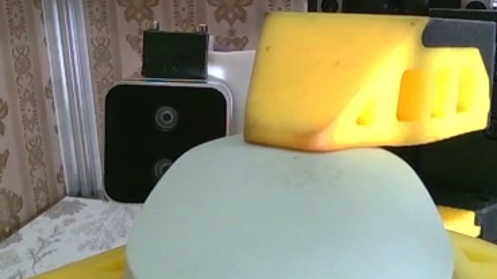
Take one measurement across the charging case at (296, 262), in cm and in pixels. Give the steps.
True span ≈ 4.0 cm
Endpoints: (127, 262), (453, 262)
Apparent span = 453 − 127 = 326 px
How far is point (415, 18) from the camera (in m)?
0.10
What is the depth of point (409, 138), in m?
0.10
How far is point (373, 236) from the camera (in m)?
0.07
